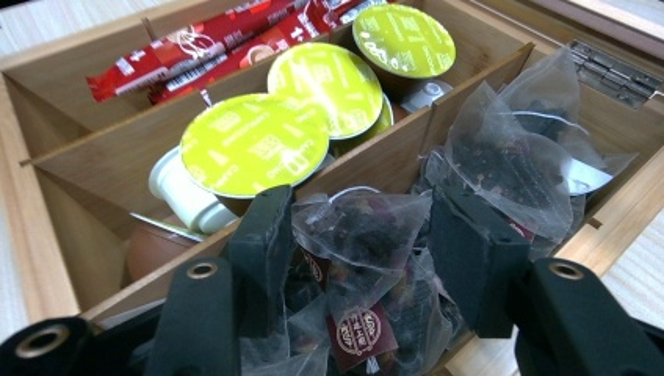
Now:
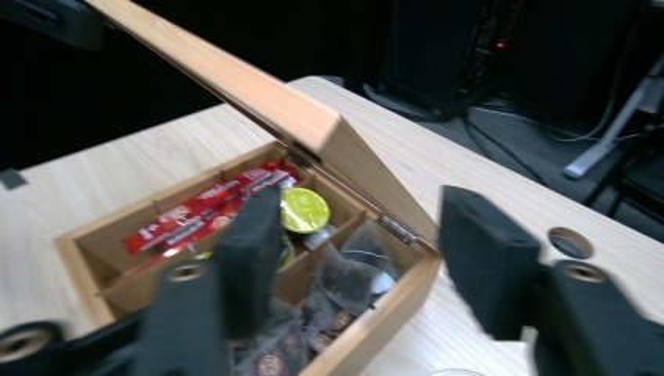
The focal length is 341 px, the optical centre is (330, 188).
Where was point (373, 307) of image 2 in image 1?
[595, 223]
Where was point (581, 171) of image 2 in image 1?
out of view
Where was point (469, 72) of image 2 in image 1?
out of view
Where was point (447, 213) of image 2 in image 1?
on the gripper
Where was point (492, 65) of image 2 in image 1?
out of view
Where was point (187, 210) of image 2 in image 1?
[200, 33]
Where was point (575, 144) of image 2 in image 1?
out of view
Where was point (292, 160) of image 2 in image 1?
out of view
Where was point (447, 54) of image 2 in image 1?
out of view
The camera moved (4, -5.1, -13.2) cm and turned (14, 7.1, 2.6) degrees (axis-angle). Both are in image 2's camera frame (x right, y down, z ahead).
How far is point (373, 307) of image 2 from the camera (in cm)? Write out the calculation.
Match in image 1: (595, 223)
Lens distortion: small
With the camera's turn undone = (595, 223) rotated by (-14, -7.1, -2.6) degrees = (547, 293)
Disparity in x = 547 - 373 = 174 px
Pixels from centre = 547 - 330 = 217 px
Depth = (focal length * move right - pixels from centre * move ahead) / disparity = (341 * 4 - 217 * (-13.2)) / 174 = (1364 - (-2864.4)) / 174 = 4228.4 / 174 = 24.3 cm
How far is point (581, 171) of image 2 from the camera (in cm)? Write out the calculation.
Match in image 1: out of view, so can't triangulate
Depth: about 156.7 cm
